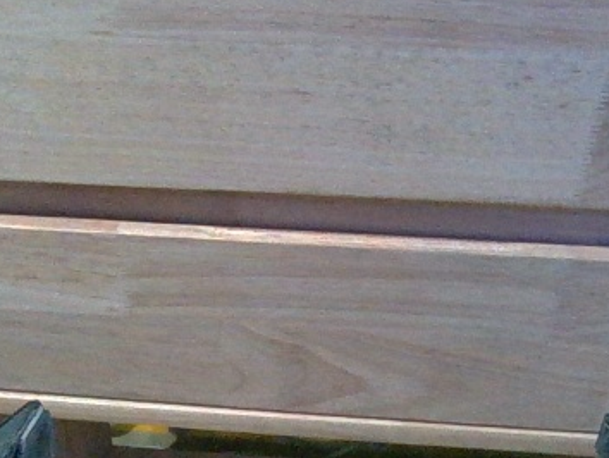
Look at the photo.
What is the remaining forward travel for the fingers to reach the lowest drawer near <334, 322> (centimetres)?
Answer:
27 cm forward.
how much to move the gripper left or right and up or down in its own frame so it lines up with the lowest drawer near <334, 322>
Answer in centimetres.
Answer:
Shift 4 cm to the right and 16 cm down.
